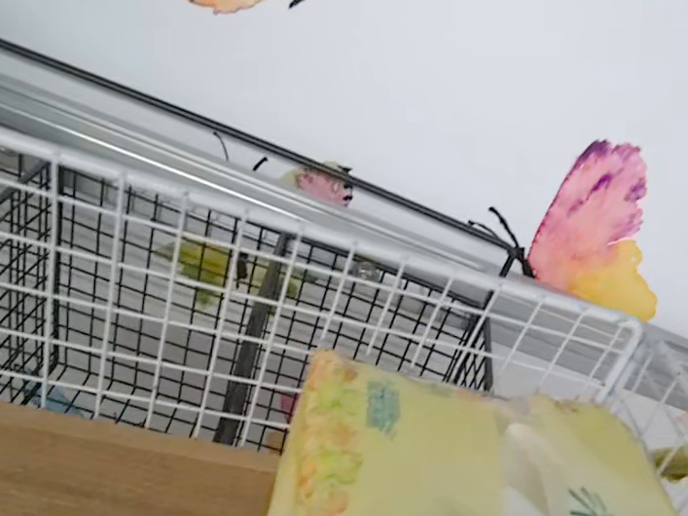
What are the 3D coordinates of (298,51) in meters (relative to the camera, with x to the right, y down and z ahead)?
(-0.020, -0.095, 0.353)

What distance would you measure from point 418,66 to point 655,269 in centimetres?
17.6

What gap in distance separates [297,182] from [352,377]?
0.786 ft

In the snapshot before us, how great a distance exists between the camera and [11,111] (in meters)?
0.340

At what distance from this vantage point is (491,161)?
0.361 m

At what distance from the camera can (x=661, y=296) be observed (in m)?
0.378

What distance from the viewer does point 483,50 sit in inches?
13.44

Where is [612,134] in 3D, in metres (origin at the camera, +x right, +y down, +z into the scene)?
(0.146, -0.061, 0.348)

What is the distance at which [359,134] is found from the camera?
0.365 meters

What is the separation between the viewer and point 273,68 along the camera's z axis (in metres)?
0.358

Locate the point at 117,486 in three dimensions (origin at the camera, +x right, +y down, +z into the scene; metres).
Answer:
(-0.053, 0.051, 0.158)

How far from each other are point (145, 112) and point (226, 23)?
0.187 ft

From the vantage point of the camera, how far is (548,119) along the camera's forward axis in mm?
350

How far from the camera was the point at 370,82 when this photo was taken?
35.4cm

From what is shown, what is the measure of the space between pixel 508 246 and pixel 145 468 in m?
0.254

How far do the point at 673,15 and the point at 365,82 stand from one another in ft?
0.510

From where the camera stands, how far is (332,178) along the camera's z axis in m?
0.365
